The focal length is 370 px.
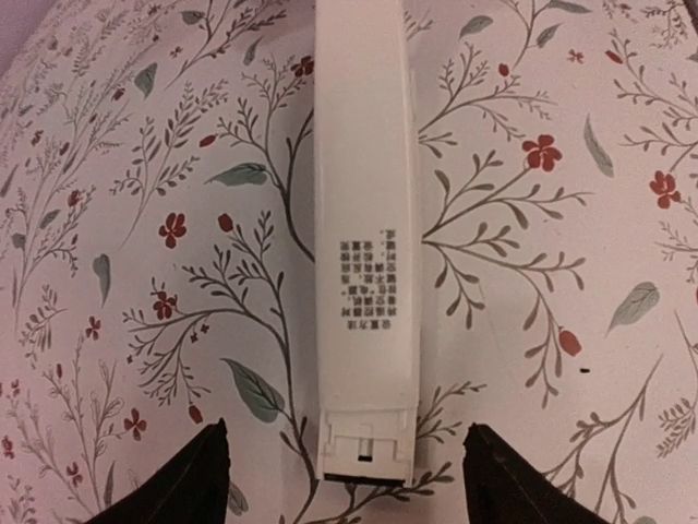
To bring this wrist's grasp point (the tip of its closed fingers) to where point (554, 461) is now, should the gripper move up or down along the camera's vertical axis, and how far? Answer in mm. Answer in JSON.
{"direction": "down", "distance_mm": 21}

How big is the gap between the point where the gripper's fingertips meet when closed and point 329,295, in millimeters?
42

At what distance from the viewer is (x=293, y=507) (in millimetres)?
119

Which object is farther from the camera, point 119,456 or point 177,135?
point 177,135

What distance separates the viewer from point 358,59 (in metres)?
0.101

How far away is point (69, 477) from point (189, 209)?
0.534 feet

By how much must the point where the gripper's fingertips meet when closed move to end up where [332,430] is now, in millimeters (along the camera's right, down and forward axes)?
(-4, 0, 9)

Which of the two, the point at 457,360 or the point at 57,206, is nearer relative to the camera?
the point at 457,360

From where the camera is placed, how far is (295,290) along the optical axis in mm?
142

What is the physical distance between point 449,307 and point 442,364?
20 millimetres

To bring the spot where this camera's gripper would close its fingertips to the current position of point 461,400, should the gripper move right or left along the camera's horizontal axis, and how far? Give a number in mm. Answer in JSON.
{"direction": "right", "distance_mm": 40}

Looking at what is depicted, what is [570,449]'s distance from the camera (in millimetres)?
105

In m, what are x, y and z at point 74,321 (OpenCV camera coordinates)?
(-0.145, 0.035, 0.161)

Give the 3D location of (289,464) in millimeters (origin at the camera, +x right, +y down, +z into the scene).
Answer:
(-21, 78, 124)

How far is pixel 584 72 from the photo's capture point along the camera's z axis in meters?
0.144

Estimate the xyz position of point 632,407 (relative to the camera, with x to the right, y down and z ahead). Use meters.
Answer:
(0.107, 0.057, 0.103)

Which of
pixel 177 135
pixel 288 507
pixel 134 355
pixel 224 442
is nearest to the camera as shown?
pixel 224 442

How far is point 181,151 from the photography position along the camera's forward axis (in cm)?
17.5

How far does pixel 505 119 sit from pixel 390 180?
0.269 feet

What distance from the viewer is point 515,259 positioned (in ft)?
0.422

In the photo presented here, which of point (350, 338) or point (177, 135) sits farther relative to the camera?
point (177, 135)

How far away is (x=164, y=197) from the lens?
0.169 metres

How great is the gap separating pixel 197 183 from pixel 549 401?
0.175m

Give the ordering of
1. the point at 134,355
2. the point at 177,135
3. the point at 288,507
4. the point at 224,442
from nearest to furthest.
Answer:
the point at 224,442 < the point at 288,507 < the point at 134,355 < the point at 177,135

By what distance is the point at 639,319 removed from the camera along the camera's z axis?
112mm

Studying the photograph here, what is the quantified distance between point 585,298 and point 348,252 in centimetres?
9.2
